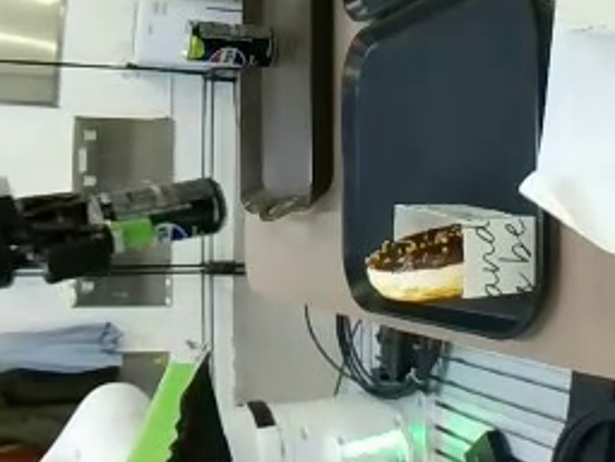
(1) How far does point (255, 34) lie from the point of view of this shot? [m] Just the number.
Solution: 1.074
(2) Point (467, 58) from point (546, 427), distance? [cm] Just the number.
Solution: 37.9
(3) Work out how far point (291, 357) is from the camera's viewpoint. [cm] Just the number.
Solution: 402.3
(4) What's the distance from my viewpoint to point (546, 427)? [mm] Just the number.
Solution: 812
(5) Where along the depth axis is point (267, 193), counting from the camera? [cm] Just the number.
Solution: 113.2
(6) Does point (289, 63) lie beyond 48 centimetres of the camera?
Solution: Yes
